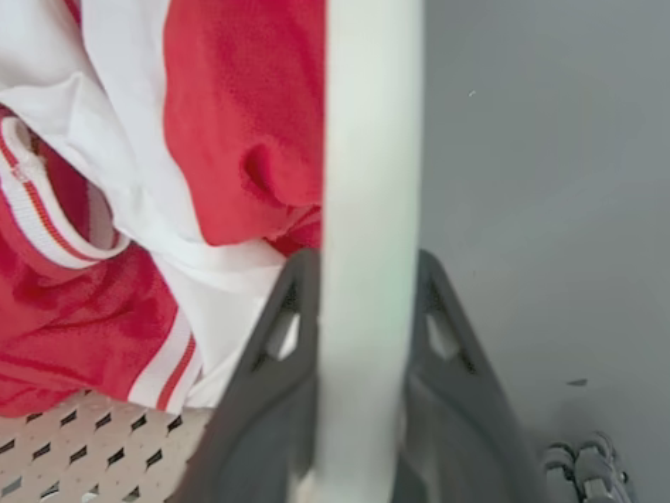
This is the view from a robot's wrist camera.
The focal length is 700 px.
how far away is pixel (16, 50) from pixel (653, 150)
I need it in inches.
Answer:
Roughly 12.7 in.
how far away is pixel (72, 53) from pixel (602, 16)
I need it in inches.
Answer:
Roughly 11.2 in.
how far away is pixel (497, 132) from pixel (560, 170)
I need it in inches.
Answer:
Roughly 1.6 in.
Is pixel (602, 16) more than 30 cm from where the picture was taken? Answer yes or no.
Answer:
Yes.
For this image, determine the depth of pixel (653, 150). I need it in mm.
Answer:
Roughly 377 mm.
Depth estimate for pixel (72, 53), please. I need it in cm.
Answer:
Roughly 18.9 cm.
